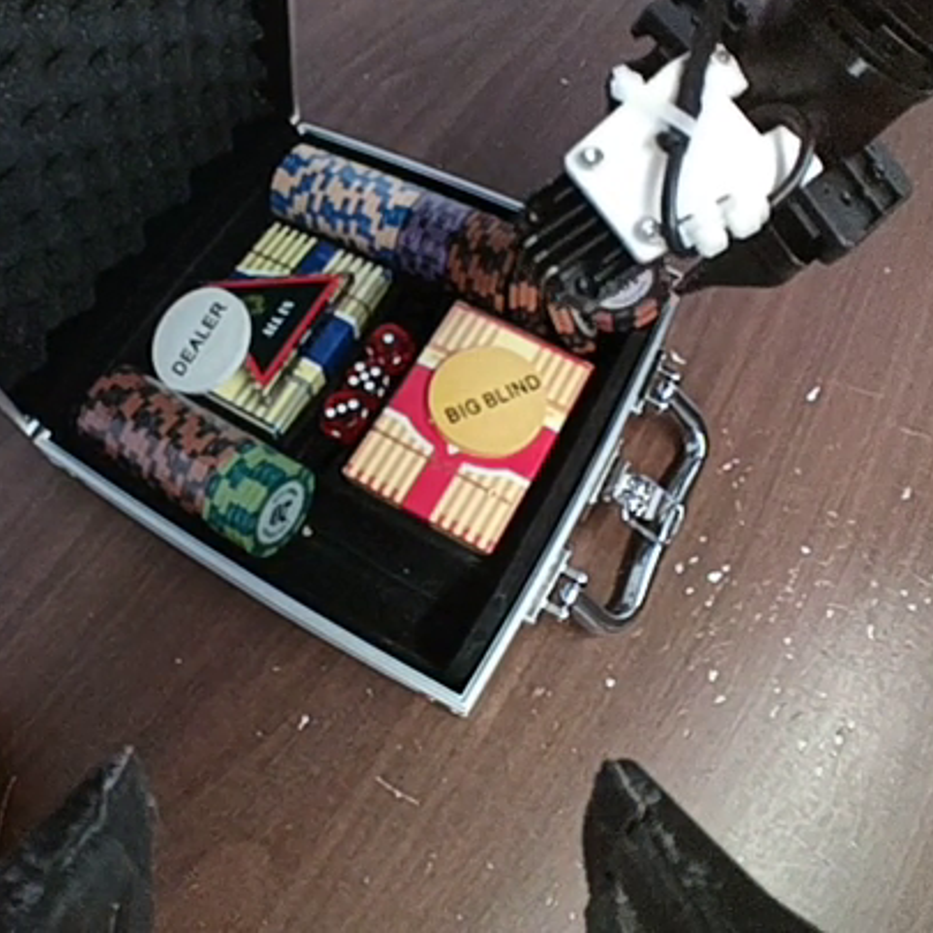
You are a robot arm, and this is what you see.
pointing at the case seen at (19, 81): required horizontal and vertical move
(in cm) A rough figure will do. 11 cm to the left, then 9 cm up
If the hand keeps moving straight where it points, how far until the fingertips are level with the case seen at (19, 81)? (in cm) A rough figure will do. Approximately 18 cm
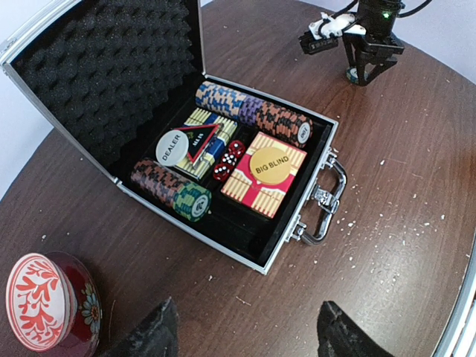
pointing at the case seen at (111, 70): required horizontal and vertical move
(in cm) A rough figure will do. 13 cm to the left, then 11 cm up
If the hand keeps moving straight where it points, how far until the fingertips are level with the yellow BIG BLIND disc seen at (270, 163)? (in cm) A rough figure will do. Approximately 20 cm
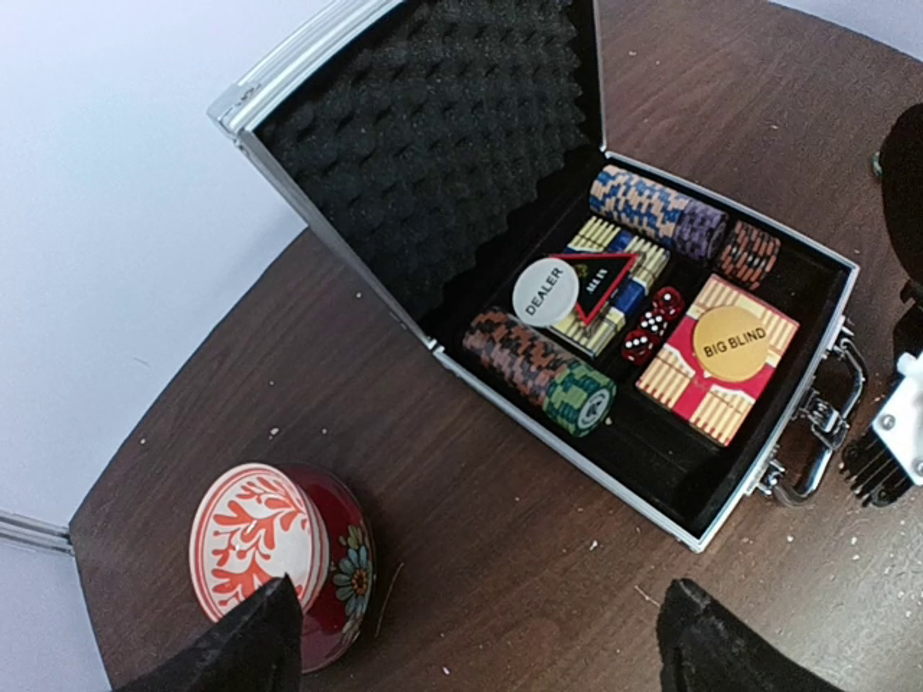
pointing at the white DEALER disc seen at (545, 289): required horizontal and vertical move
(in cm) A rough figure will do. 4 cm to the right, then 0 cm up
If the hand keeps moving straight where it points, how far until the fingertips are level with the white DEALER disc seen at (545, 289)? (in cm) A rough figure will do. Approximately 24 cm
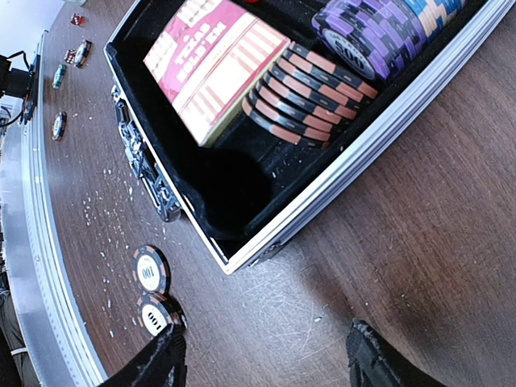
pointing at the case seen at (247, 191): required horizontal and vertical move
(in cm) A rough figure will do. 1 cm to the left, then 4 cm up
If the hand keeps moving straight where it points, how far until the fingertips are level with the case seen at (247, 191)? (in cm) A rough figure will do. Approximately 6 cm
